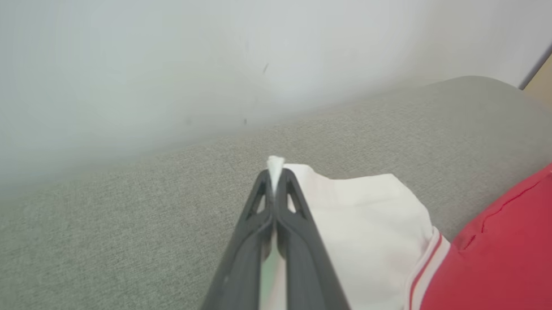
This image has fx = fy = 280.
Which of these is closer to the viewer: the point at (495, 166) or the point at (363, 43)?
[A] the point at (495, 166)
[B] the point at (363, 43)
A
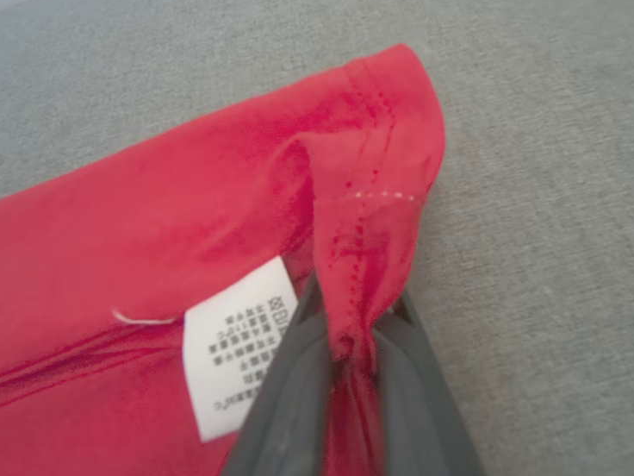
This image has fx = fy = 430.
Which of these is closer to the viewer: the point at (3, 355) or the point at (100, 194)?
[A] the point at (3, 355)
[B] the point at (100, 194)
A
